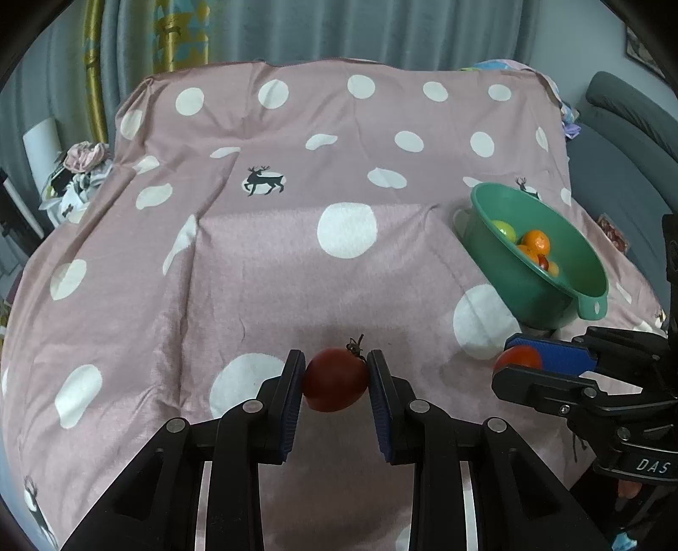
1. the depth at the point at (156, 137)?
About 15.7 inches.
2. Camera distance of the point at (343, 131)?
About 19.1 inches.
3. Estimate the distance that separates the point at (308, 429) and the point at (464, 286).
About 7.1 inches.
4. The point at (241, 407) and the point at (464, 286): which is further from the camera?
The point at (464, 286).
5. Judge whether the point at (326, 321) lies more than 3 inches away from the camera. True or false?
True.
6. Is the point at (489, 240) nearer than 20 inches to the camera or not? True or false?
True.
